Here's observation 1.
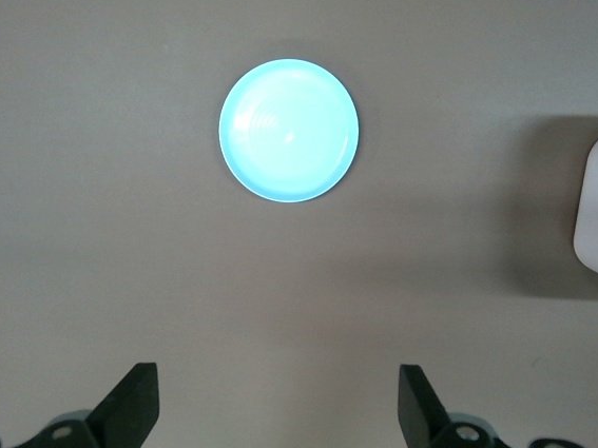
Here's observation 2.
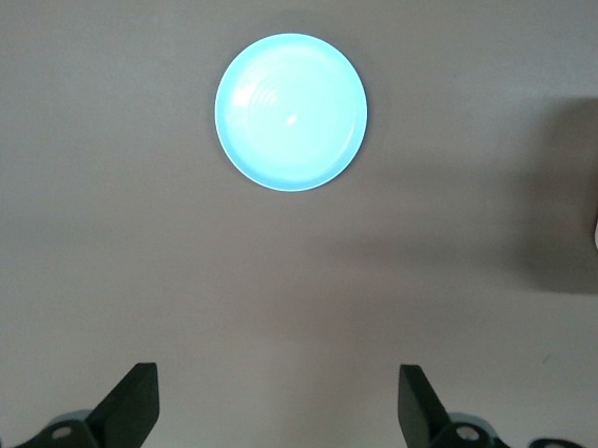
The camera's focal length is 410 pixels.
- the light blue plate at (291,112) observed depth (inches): 20.2
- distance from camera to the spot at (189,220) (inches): 22.0
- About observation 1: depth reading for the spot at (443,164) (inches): 22.2
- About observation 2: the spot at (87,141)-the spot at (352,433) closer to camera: spot at (87,141)
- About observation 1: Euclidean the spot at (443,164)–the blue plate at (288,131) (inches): 8.6
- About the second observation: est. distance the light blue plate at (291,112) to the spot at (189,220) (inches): 7.9
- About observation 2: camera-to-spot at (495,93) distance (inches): 19.8
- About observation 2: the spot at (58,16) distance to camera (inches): 20.0
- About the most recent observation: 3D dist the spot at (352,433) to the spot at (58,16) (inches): 27.8
